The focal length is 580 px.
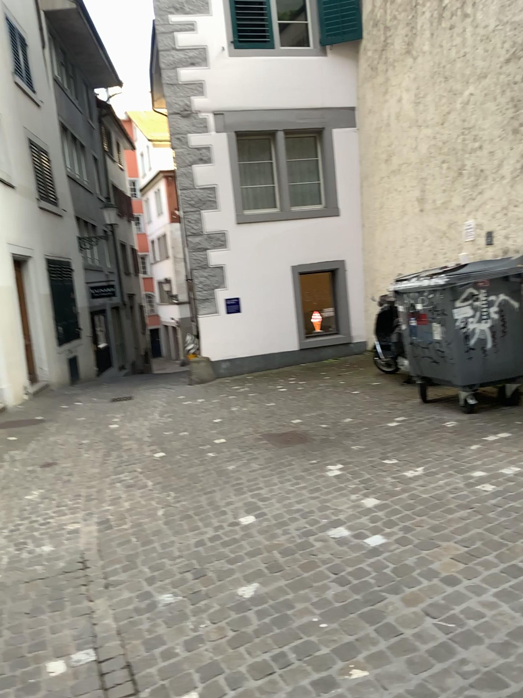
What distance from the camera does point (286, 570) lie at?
9.42 ft

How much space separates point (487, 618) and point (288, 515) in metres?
1.50

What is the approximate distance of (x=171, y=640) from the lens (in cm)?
247

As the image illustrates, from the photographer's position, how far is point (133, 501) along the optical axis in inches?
167

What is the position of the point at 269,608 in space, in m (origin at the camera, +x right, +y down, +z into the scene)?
(0.04, 1.17, 2.56)

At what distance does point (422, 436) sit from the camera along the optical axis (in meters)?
4.64

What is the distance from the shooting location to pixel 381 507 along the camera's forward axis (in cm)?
340

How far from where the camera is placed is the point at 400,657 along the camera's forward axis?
2.10 m

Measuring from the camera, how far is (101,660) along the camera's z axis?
8.02 ft

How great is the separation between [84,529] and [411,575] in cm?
222

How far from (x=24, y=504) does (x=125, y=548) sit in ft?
4.23

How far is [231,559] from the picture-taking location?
3.10 m

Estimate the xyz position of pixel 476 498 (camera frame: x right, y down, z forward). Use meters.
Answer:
(1.21, 0.88, 3.25)

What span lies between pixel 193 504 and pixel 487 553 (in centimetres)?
203

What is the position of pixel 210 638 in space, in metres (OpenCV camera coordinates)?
(-0.21, 1.24, 2.43)

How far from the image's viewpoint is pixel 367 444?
472 cm
